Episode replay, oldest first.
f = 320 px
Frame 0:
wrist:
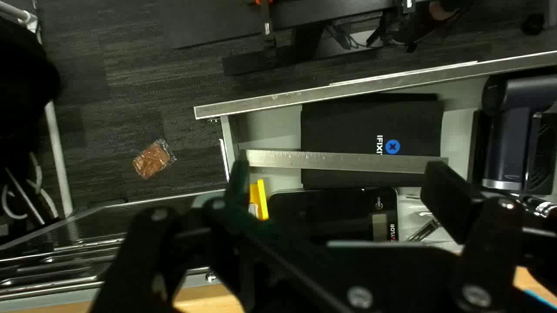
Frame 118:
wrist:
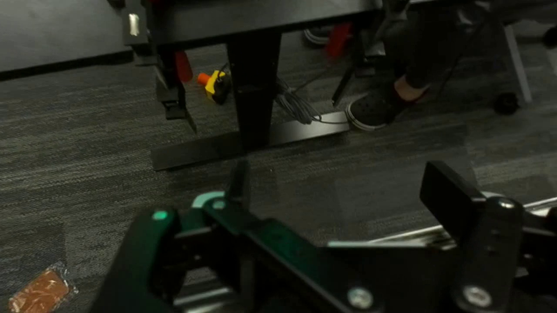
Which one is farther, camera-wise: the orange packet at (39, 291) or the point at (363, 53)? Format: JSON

{"estimate": "orange packet at (39, 291)"}

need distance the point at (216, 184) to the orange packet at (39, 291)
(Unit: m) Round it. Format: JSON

{"estimate_m": 0.57}

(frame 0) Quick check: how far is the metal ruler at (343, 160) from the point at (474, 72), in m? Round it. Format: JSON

{"estimate_m": 0.22}

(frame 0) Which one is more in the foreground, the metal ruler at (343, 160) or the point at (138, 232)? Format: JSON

{"estimate": "point at (138, 232)"}

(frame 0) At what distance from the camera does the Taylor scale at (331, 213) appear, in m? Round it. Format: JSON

{"estimate_m": 0.50}

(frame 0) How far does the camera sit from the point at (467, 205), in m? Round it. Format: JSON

{"estimate_m": 0.13}

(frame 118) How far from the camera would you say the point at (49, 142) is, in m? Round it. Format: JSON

{"estimate_m": 1.01}

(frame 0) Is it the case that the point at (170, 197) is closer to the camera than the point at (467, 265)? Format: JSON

{"estimate": false}

